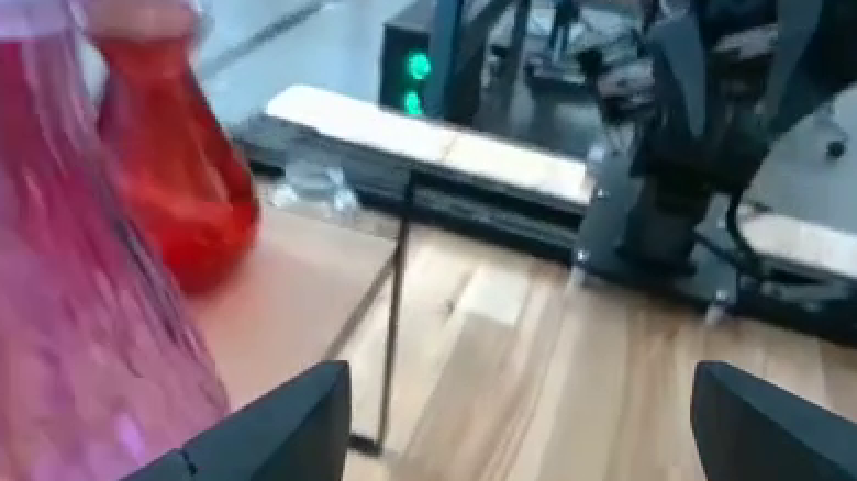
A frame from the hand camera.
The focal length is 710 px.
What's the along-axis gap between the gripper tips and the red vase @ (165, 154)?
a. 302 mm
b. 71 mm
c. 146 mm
c
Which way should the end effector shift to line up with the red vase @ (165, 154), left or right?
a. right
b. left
b
